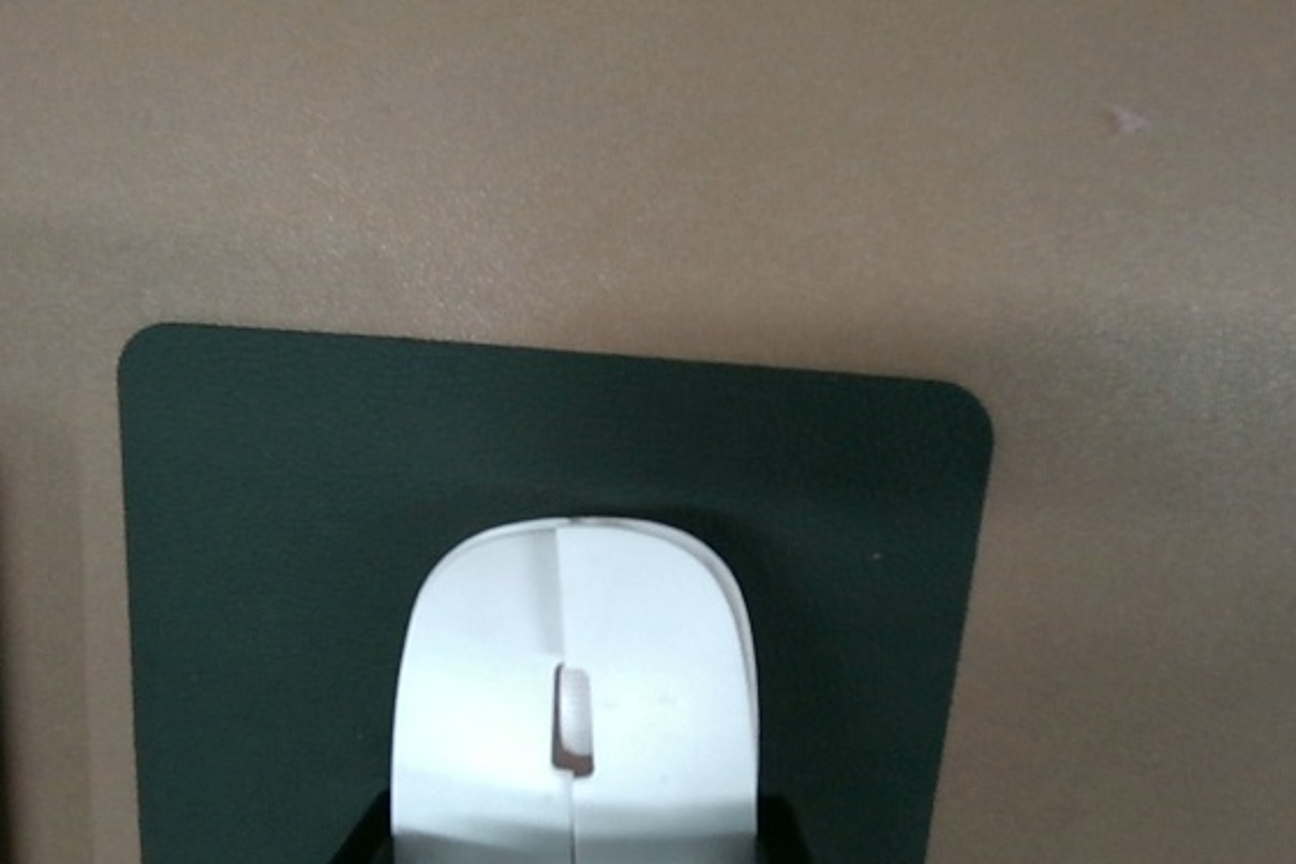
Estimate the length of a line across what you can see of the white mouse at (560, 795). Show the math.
Physical span ~ 5.5 cm
Endpoints: (393, 795), (754, 795)
Span in pixels = 754 - 393 = 361 px
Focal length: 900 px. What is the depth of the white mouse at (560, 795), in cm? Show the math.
Distance = focal length * physical span / span in pixels = 900 * 5.5 / 361 = 13.7 cm
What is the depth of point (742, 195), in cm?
15.6
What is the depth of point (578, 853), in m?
0.136
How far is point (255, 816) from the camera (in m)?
0.186
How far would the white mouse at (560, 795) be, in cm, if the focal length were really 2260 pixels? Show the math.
Distance = focal length * physical span / span in pixels = 2260 * 5.5 / 361 = 34.4 cm
